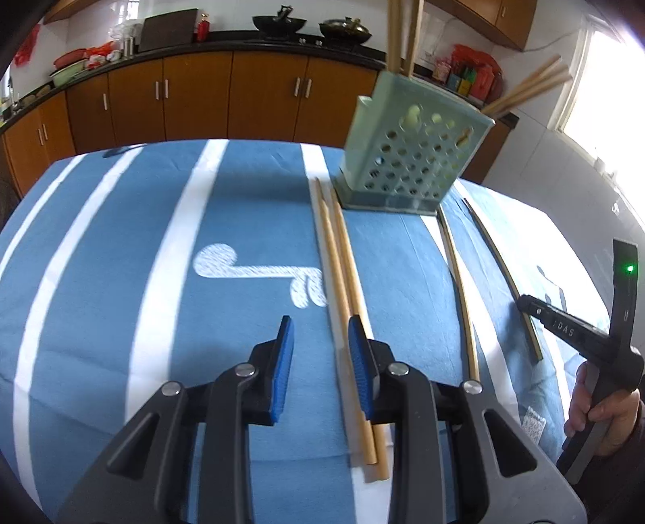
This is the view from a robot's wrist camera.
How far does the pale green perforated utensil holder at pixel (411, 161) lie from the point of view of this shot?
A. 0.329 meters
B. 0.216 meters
B
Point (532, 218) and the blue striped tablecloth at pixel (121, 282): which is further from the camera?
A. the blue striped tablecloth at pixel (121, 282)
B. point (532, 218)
B
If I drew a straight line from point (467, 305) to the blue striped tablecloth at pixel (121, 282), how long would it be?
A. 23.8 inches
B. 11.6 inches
B
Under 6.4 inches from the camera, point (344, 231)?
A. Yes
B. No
B
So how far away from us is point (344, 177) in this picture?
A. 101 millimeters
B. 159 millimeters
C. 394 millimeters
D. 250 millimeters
D
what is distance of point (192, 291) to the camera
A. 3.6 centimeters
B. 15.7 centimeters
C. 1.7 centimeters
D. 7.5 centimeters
B
